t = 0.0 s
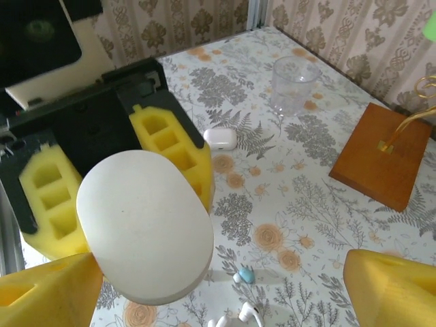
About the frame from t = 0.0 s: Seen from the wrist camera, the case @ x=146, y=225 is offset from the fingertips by 26 mm to the left.
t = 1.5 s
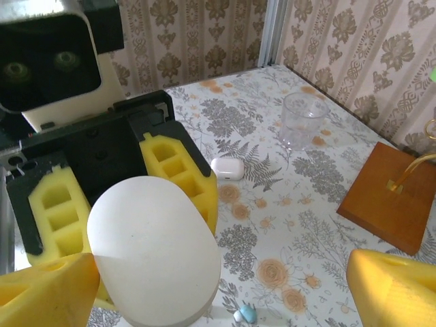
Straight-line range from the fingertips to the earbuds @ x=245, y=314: 269 mm.
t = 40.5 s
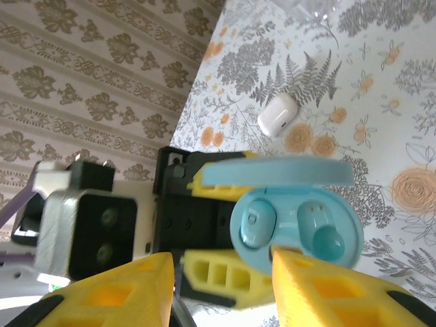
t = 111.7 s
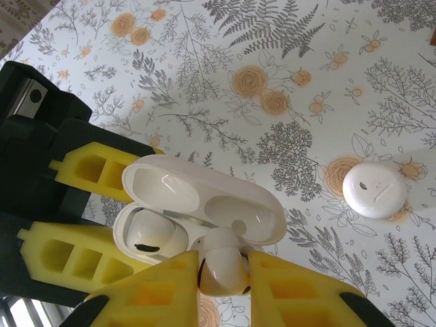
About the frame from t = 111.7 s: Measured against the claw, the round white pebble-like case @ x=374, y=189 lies right.
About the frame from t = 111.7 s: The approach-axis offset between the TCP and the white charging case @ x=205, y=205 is 7 mm.
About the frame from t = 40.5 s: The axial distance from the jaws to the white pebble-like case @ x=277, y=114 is 284 mm.
